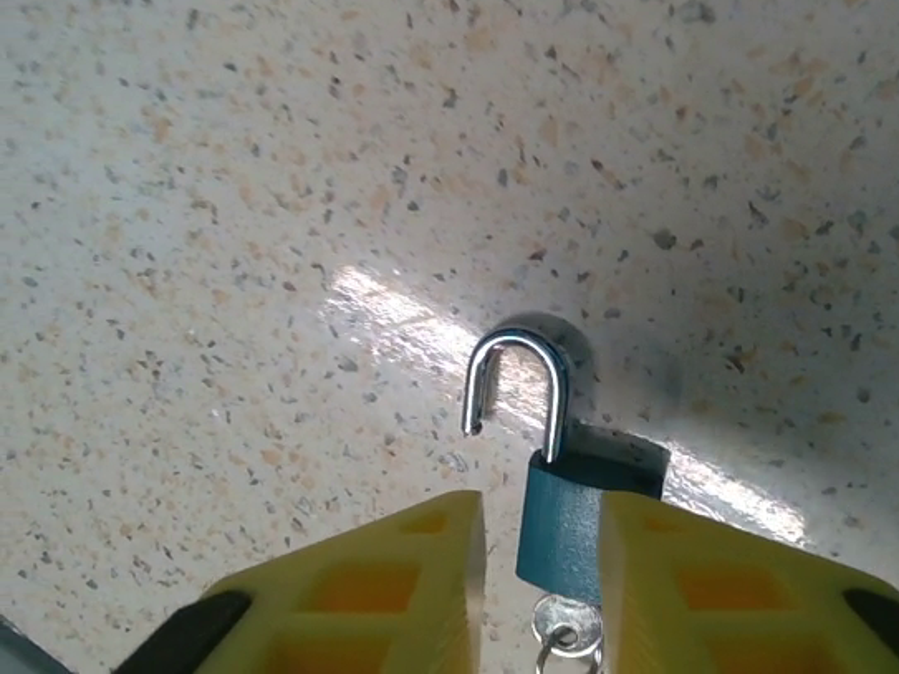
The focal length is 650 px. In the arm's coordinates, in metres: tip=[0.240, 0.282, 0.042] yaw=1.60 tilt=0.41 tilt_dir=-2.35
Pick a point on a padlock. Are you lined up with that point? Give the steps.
Padlock: at (560, 529)
Where the gripper would land: (585, 443)
Gap right in the picture ≈ -0.002 m
Gap up in the picture ≈ -0.014 m
Picture right, in the arm's axes = (cos(yaw), sin(yaw)) = (cos(1.60), sin(1.60)) = (-0.029, 1.000)
Picture up, in the arm's axes = (-sin(yaw), cos(yaw)) = (-1.000, -0.029)
Move = gap right * picture right + gap up * picture up = -0.002 * (-0.029, 1.000) + (-0.014) * (-1.000, -0.029) = (0.014, -0.002) m
Target = tip + move = (0.240, 0.282) + (0.014, -0.002) = (0.254, 0.280) m
Distance to move = sqrt(0.014^2 + (-0.002)^2) = 0.014 m
Lined up (within 0.02 m)? 0.014 < 0.02, so yes
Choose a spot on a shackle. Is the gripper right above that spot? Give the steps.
Shackle: at (517, 363)
Where the gripper would land: (585, 443)
Gap right in the picture ≈ -0.014 m
Gap up in the picture ≈ 0.013 m
Picture right, in the arm's axes = (cos(yaw), sin(yaw)) = (cos(1.60), sin(1.60)) = (-0.029, 1.000)
Picture up, in the arm's axes = (-sin(yaw), cos(yaw)) = (-1.000, -0.029)
Move = gap right * picture right + gap up * picture up = -0.014 * (-0.029, 1.000) + 0.013 * (-1.000, -0.029) = (-0.013, -0.014) m
Target = tip + move = (0.240, 0.282) + (-0.013, -0.014) = (0.227, 0.268) m
Distance to move = sqrt((-0.013)^2 + (-0.014)^2) = 0.019 m
Lined up (within 0.02 m)? 0.019 < 0.02, so yes
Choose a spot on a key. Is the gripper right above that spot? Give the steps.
Key: at (565, 641)
Where the gripper would land: (585, 443)
Gap right in the picture ≈ -0.005 m
Gap up in the picture ≈ -0.047 m
Picture right, in the arm's axes = (cos(yaw), sin(yaw)) = (cos(1.60), sin(1.60)) = (-0.029, 1.000)
Picture up, in the arm's axes = (-sin(yaw), cos(yaw)) = (-1.000, -0.029)
Move = gap right * picture right + gap up * picture up = -0.005 * (-0.029, 1.000) + (-0.047) * (-1.000, -0.029) = (0.047, -0.004) m
Target = tip + move = (0.240, 0.282) + (0.047, -0.004) = (0.287, 0.278) m
Distance to move = sqrt(0.047^2 + (-0.004)^2) = 0.047 m
Lined up (within 0.02 m)? 0.047 >= 0.02, so no
